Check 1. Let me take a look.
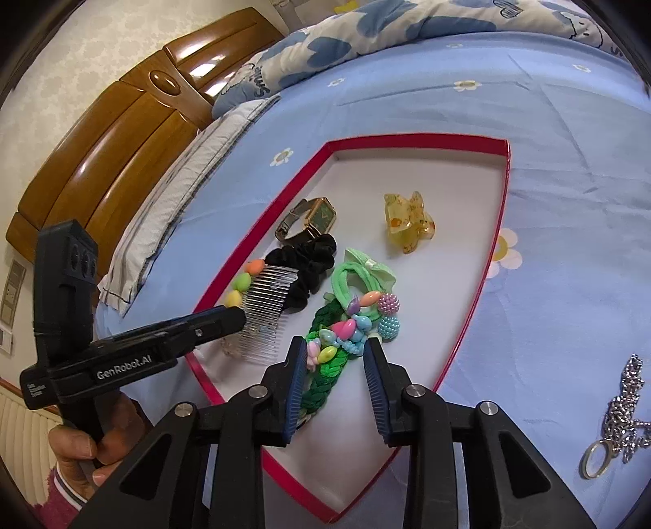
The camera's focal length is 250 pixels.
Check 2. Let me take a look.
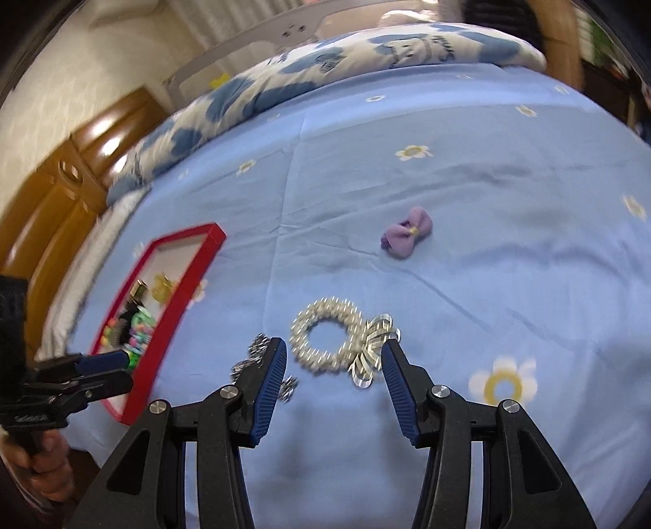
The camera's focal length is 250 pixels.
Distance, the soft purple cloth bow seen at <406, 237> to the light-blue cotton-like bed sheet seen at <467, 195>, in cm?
9.6

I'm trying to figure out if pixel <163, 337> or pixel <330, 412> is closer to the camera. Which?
pixel <330, 412>

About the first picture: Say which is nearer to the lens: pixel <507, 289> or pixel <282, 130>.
pixel <507, 289>

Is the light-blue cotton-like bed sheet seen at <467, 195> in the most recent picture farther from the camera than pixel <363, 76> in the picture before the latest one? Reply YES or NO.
NO.

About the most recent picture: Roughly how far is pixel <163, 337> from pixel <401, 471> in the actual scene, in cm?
26.5

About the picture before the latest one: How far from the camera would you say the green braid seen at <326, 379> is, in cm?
14.0

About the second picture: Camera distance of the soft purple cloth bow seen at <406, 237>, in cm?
20.6

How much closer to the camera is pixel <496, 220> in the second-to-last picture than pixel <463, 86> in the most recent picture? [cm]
27.2

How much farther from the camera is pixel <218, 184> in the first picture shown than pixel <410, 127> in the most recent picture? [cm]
11.9

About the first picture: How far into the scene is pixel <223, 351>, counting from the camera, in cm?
20.2

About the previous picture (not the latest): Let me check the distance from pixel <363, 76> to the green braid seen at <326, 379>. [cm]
59.6

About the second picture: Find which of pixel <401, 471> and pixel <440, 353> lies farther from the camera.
pixel <440, 353>

